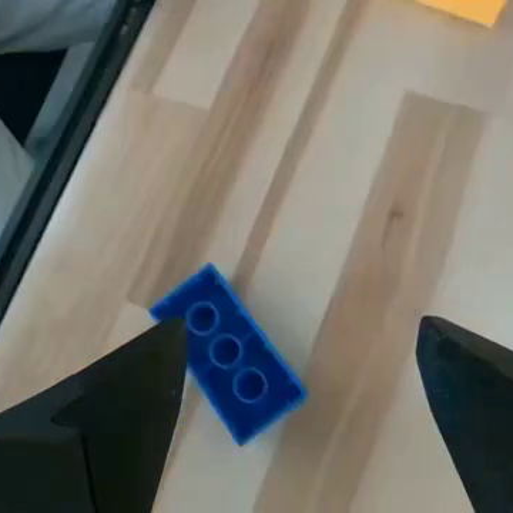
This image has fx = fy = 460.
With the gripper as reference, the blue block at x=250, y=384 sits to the left.
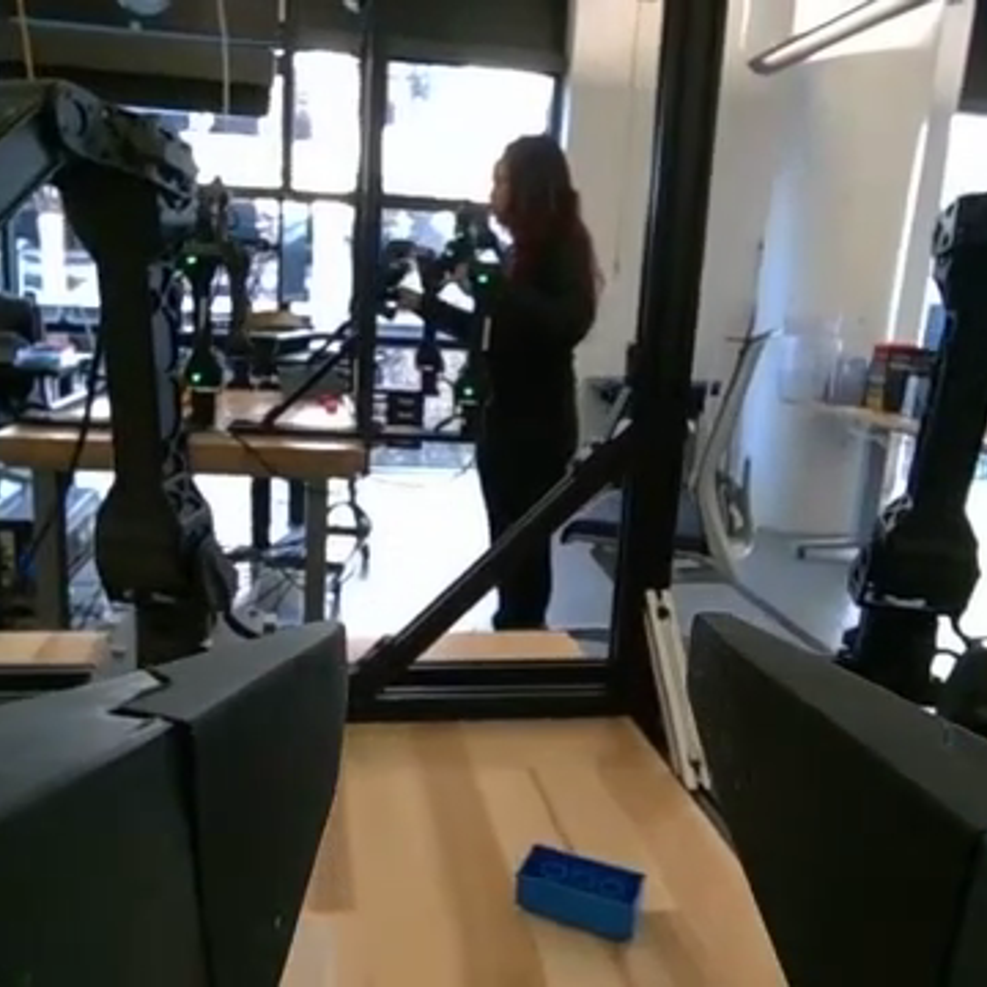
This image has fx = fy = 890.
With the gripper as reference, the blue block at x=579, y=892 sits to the right.
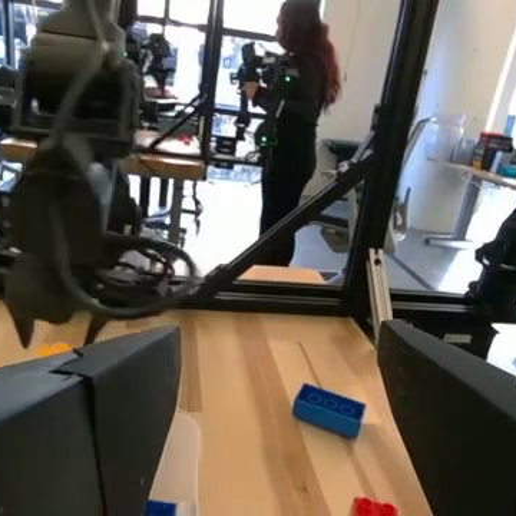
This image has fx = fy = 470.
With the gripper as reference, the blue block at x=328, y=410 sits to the right.
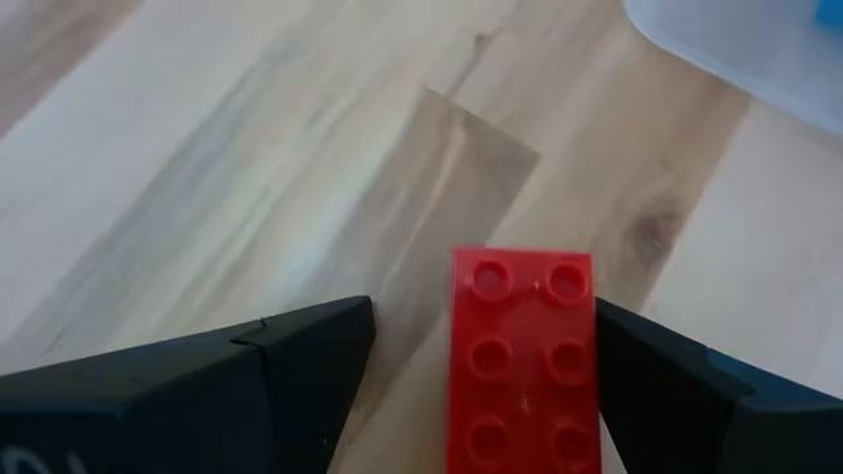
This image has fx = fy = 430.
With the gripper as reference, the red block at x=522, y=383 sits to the right.
